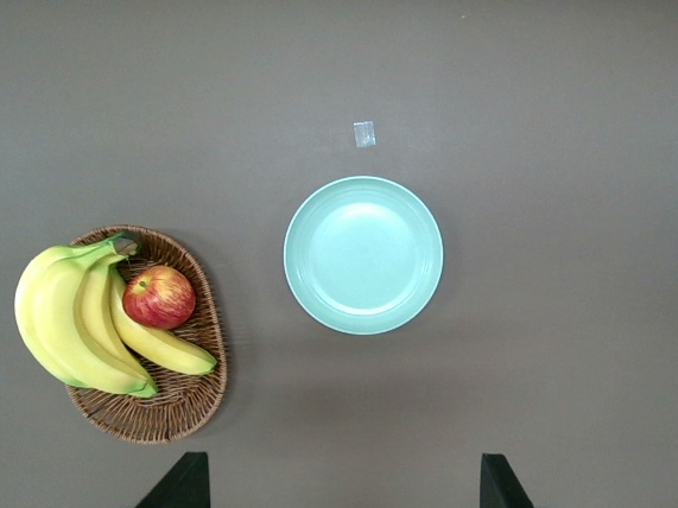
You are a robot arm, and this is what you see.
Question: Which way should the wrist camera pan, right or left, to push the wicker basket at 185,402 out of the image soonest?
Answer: Right.

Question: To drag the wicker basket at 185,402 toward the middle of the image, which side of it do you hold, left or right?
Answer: Right.

